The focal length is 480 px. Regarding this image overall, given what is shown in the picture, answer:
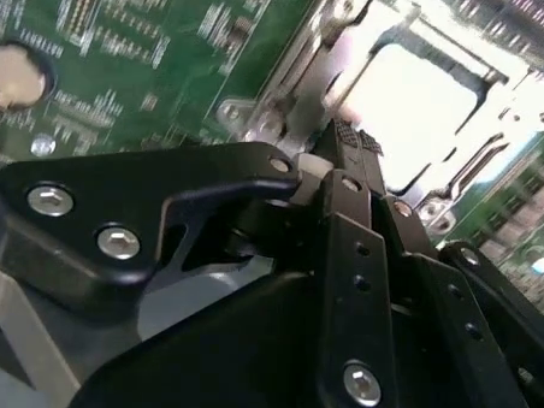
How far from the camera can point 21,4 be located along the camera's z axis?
147mm

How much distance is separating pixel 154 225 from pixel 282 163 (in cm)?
4.6

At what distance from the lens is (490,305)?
10.3cm

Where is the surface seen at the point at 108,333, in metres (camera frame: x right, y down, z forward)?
(-0.023, 0.019, 0.071)

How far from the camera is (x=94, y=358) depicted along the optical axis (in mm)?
68

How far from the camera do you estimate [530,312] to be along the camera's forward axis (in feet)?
0.337

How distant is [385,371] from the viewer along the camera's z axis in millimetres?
67

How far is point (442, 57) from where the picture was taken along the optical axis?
144 millimetres

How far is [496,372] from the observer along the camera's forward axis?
0.075 meters

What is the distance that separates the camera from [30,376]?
0.073 m

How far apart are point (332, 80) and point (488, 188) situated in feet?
0.253

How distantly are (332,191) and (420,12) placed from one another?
0.222ft

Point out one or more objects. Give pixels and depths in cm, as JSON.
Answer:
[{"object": "green board", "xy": [172, 0], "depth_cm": 14.4}]

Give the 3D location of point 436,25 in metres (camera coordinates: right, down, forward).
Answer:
(0.050, -0.054, 0.139)

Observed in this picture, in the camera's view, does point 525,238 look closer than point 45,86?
No

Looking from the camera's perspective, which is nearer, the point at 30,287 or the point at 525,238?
the point at 30,287

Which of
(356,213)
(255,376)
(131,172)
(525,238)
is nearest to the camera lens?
(255,376)

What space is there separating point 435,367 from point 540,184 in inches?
4.89
